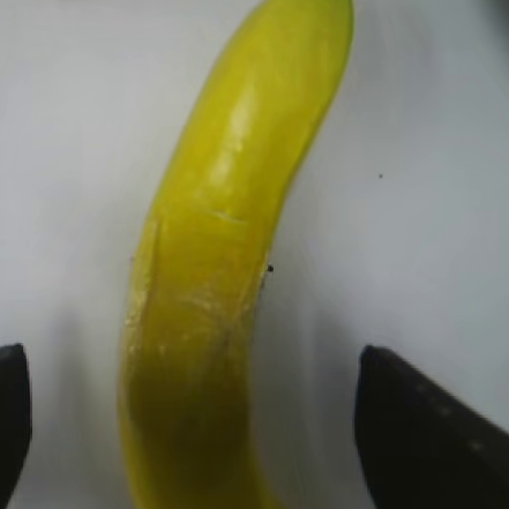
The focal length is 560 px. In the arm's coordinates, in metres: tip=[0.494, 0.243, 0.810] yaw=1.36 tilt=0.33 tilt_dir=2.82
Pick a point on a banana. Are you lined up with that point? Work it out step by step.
Banana: pixel (226, 278)
Where the gripper would land: (189, 367)
Gap right in the image: about 0.010 m
Gap up in the image: about 0.022 m
Image right, in the arm's axes = (cos(yaw), sin(yaw)) = (cos(1.36), sin(1.36)) = (0.209, 0.978)
Image up, in the arm's axes = (-sin(yaw), cos(yaw)) = (-0.978, 0.209)
Move = gap right * image right + gap up * image up = 0.010 * (0.209, 0.978) + 0.022 * (-0.978, 0.209) = (-0.019, 0.014) m
New position = tip + move = (0.494, 0.243) + (-0.019, 0.014) = (0.475, 0.257) m
Length of the move = sqrt((-0.019)^2 + 0.014^2) = 0.024 m
Lined up (within 0.02 m)? 0.024 >= 0.02, so no
